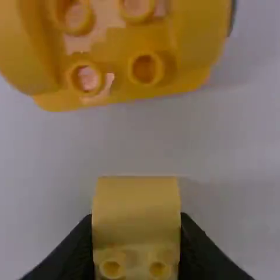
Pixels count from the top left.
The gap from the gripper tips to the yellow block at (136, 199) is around 2 cm.
